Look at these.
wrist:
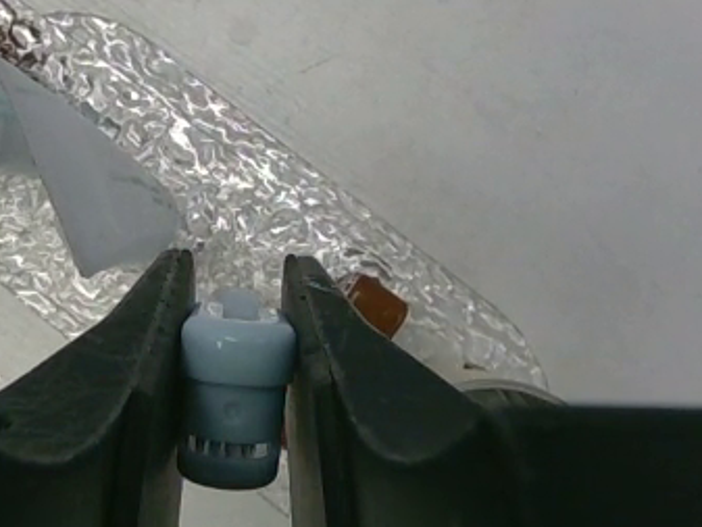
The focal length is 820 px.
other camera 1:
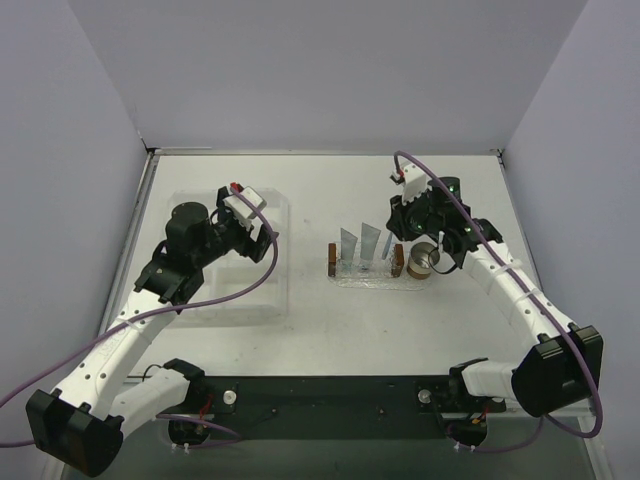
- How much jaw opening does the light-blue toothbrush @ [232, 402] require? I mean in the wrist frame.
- 1.3 centimetres
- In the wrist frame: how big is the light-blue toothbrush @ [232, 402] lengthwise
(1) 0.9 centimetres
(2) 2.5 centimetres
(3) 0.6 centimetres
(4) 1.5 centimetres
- 2
